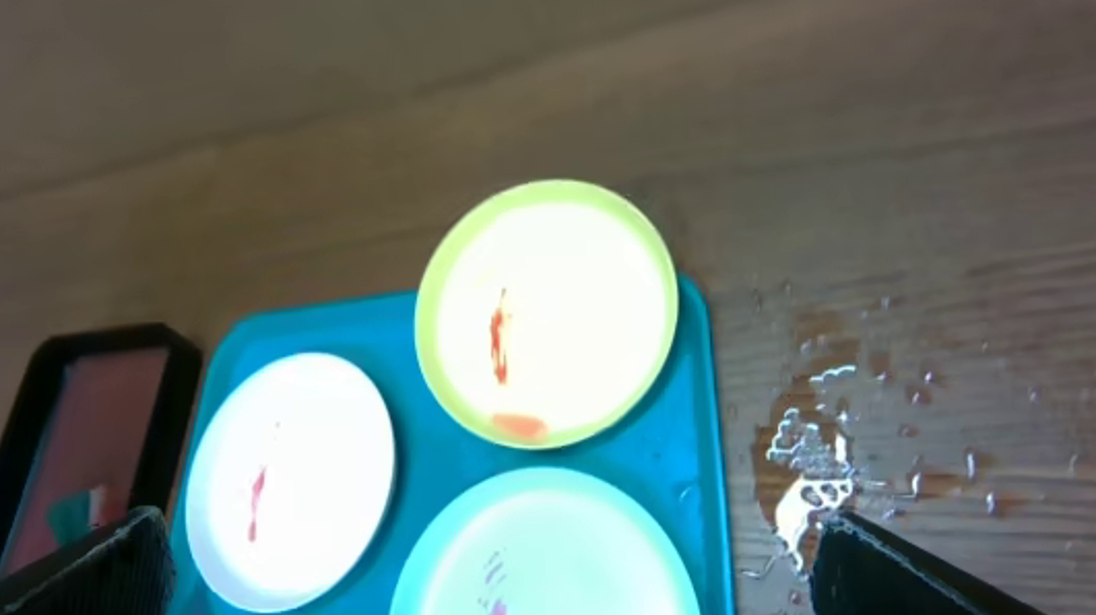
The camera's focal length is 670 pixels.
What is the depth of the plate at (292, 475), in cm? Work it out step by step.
True span: about 18.9 cm
Opposite edges: (229, 603), (349, 363)
Span in the image = sqrt((349 - 229)^2 + (603 - 363)^2) = 268 px
Distance = focal length * true span / span in the image = 670 * 18.9 / 268 = 47.2 cm
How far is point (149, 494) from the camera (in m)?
0.54
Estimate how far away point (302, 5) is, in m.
0.57
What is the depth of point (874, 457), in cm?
36.8
